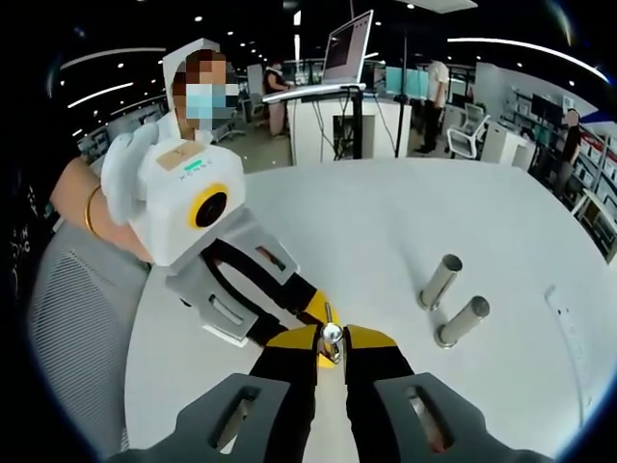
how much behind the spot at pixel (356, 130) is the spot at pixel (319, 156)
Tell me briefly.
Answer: Around 113 cm deeper.
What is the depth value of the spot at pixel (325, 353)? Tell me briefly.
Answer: About 13 cm from the camera.
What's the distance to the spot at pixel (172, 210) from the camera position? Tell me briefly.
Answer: Roughly 7 cm from the viewpoint.
